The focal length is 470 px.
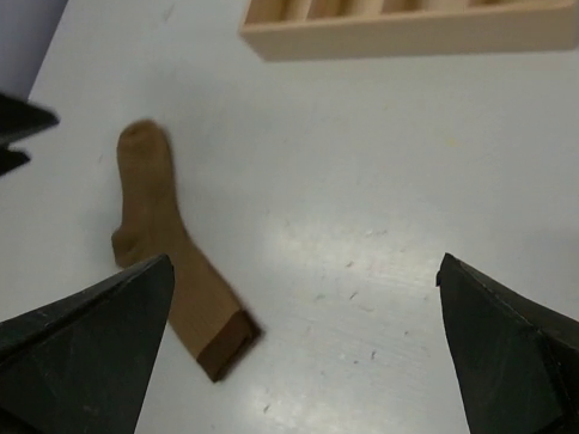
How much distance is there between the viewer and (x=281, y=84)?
50.2cm

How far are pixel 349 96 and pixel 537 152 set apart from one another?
18.2 centimetres

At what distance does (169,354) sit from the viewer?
0.48 meters

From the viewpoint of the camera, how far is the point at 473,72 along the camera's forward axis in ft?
1.31

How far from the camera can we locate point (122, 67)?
25.52 inches

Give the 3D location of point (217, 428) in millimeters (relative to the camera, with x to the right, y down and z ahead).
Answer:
(-65, 191, 430)

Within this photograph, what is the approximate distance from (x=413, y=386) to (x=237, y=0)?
1.566 feet

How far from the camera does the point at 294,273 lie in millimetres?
434

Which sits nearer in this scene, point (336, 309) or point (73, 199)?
point (336, 309)

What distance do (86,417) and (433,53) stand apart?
411 millimetres

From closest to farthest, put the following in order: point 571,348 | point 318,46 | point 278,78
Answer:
point 571,348 → point 318,46 → point 278,78

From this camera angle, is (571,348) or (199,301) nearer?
(571,348)

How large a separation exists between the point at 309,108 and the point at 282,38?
73 mm

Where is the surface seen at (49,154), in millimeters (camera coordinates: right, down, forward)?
(-335, -87, 676)

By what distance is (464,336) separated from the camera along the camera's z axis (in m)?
0.12

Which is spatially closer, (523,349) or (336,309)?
(523,349)

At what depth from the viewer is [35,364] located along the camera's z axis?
0.274ft

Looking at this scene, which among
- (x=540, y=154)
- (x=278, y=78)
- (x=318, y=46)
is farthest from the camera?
(x=278, y=78)

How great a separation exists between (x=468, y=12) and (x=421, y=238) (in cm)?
18.4

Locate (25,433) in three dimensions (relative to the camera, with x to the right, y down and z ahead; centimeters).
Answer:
(-4.4, 3.6, 8.2)

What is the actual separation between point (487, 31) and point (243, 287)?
31.3cm

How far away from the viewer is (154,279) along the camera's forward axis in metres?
0.14

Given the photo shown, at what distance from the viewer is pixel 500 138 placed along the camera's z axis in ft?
1.23
